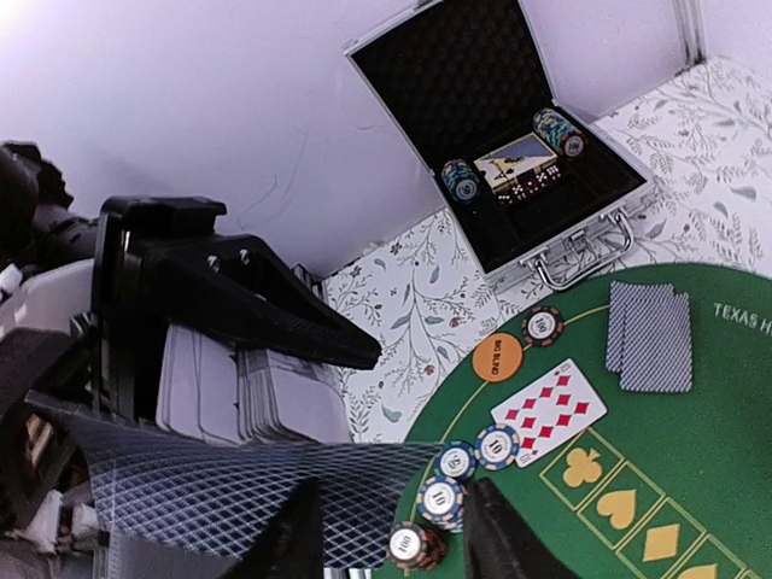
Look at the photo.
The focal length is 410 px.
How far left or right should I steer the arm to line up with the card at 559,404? 142 mm to the right
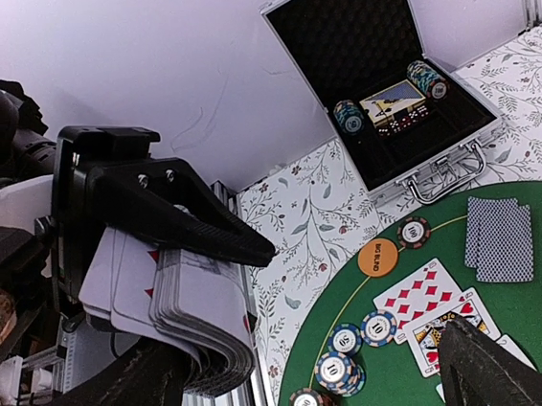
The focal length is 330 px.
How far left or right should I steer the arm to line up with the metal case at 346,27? 57 mm to the right
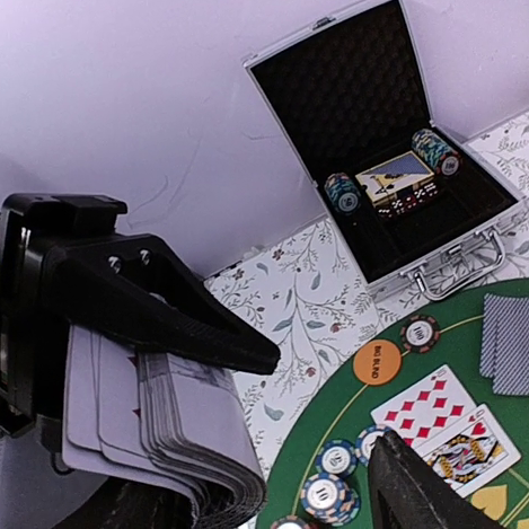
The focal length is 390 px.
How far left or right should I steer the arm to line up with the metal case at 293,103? 33 mm to the right
